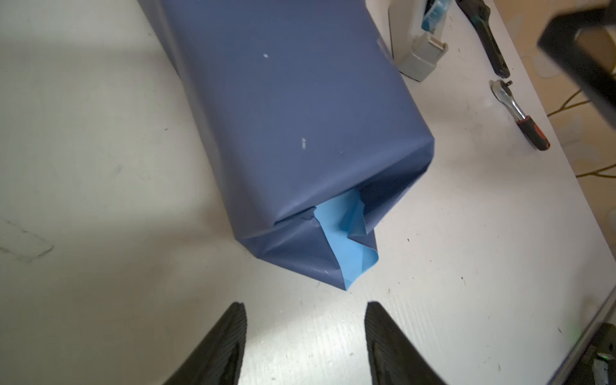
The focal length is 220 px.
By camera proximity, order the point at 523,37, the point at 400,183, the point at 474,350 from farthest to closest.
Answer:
the point at 523,37 → the point at 474,350 → the point at 400,183

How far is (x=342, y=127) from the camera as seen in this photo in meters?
0.119

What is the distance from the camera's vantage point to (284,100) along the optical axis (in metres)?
0.110

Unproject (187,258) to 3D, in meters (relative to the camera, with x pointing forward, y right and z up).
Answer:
(0.140, -0.079, -0.040)

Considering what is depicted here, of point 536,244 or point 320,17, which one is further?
point 536,244

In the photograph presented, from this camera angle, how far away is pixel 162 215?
0.462 feet

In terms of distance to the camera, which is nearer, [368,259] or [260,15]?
[260,15]

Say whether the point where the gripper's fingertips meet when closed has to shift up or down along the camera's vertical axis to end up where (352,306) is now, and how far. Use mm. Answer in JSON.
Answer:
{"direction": "down", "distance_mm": 37}

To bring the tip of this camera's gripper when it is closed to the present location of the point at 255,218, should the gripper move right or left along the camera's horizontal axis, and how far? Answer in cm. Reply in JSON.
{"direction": "left", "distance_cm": 2.4}

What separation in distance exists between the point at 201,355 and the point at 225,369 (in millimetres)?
14

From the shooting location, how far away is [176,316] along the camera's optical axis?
13.1cm

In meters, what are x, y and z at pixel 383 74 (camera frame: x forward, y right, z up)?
(0.144, 0.051, 0.074)

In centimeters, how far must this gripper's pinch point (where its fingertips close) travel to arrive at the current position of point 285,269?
7.2

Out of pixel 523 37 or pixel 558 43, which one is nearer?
pixel 558 43

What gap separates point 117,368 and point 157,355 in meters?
0.018

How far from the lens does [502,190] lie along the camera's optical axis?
12.25 inches

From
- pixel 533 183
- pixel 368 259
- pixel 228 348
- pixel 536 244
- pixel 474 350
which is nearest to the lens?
pixel 228 348

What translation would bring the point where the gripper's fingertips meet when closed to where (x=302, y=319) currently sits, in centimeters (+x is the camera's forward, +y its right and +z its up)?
(6.5, -0.3, -3.7)

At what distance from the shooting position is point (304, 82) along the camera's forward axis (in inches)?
4.62

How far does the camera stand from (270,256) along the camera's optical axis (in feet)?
0.526

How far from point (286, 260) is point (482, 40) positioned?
0.540m

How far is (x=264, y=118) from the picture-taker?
0.341 feet

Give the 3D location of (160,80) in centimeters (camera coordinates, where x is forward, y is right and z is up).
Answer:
(16.2, -11.2, 7.9)

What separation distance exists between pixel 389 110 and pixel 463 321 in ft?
0.718

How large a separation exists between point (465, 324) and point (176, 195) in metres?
0.289

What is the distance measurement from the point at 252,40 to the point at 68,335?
0.569 ft

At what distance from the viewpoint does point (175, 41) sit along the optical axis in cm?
10.7
